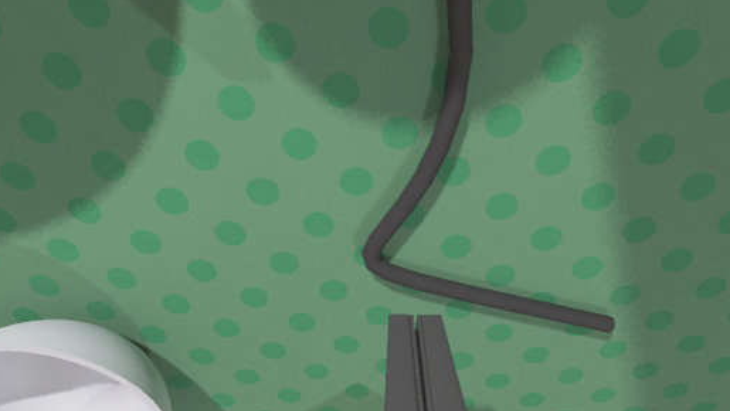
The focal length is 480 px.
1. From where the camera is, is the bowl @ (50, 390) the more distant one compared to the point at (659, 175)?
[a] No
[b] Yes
[b]
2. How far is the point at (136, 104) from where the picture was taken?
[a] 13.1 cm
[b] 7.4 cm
[a]
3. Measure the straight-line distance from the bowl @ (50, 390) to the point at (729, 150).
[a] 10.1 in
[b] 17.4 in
[a]
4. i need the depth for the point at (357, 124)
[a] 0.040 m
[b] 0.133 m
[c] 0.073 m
[b]
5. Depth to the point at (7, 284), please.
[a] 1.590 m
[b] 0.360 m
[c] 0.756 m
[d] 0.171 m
[d]
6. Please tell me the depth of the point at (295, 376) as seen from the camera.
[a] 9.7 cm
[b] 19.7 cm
[b]
